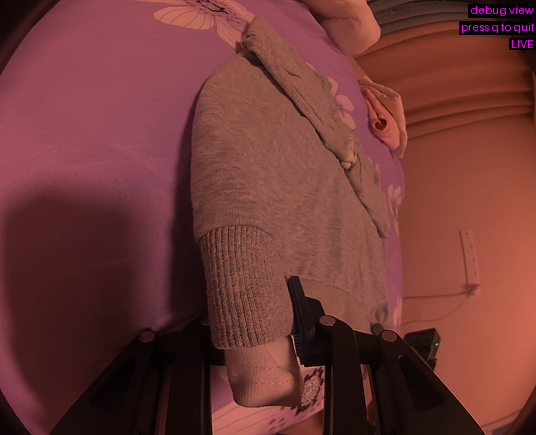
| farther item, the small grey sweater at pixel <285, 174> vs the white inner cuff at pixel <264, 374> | small grey sweater |
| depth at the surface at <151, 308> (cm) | 7.3 |
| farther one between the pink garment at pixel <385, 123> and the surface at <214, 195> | pink garment at pixel <385, 123> |
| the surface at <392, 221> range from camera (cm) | 67.6 |
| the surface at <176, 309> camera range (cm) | 8.2 |
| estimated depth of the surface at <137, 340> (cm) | 6.0 |
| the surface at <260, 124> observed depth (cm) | 13.9 |
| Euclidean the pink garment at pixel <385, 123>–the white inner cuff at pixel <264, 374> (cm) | 70.7 |
